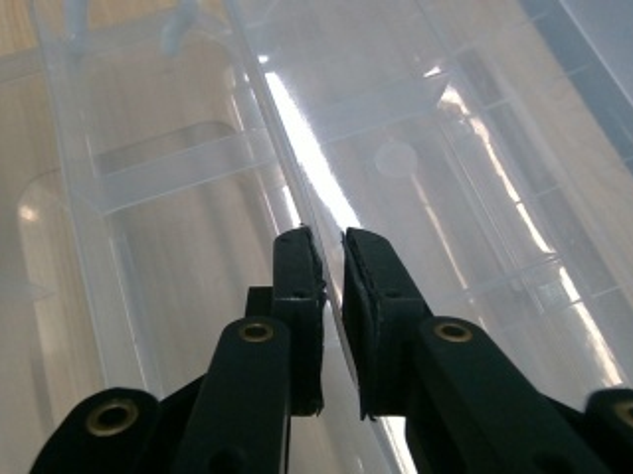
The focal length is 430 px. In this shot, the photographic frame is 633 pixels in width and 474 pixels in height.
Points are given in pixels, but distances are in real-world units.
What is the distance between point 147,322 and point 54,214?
108mm

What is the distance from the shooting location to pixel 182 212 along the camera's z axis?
11.91 inches

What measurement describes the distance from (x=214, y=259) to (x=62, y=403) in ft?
0.433

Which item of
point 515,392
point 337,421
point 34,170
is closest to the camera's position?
point 515,392

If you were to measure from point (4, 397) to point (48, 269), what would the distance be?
0.086 m

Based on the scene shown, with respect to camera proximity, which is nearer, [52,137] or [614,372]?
[614,372]

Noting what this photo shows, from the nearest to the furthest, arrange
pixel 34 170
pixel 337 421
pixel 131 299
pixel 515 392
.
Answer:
pixel 515 392
pixel 337 421
pixel 131 299
pixel 34 170

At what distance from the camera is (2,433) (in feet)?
0.836

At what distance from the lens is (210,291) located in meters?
0.287

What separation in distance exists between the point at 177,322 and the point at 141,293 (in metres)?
0.033

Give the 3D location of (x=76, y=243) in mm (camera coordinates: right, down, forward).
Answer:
(-168, 5, 289)

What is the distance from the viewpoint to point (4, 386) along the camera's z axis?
0.263m

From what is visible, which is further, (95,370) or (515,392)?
(95,370)

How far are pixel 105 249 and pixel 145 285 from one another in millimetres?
39

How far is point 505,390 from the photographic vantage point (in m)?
0.060

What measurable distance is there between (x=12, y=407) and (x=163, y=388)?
0.095m

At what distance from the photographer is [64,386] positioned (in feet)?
0.869

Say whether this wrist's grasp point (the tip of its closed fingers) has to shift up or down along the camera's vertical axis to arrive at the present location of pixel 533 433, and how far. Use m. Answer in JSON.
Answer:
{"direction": "down", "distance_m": 0.017}

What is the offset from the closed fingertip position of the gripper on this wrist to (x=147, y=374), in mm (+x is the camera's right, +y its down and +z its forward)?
(-111, 83, 159)

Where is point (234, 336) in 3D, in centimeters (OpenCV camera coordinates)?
(-1.3, 1.6, 6.9)

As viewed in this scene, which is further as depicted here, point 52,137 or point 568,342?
point 52,137

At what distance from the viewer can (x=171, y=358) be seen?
0.275 m

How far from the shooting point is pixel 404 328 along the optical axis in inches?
3.04

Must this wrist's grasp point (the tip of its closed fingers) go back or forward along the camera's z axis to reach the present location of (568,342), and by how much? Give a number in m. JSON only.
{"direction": "forward", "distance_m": 0.155}

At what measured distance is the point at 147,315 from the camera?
0.282 meters

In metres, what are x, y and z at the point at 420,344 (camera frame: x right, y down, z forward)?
(0.017, 0.017, 0.071)

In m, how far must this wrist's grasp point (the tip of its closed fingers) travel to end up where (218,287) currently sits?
0.190
